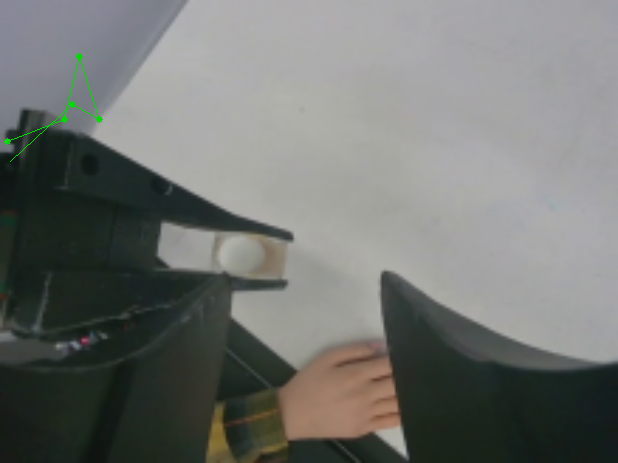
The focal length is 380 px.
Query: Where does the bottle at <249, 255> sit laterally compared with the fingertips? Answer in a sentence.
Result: The sideways correction needed to align the end effector with the bottle at <249, 255> is 2.8 cm to the left.
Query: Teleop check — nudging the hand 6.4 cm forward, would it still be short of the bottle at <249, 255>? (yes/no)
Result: No.
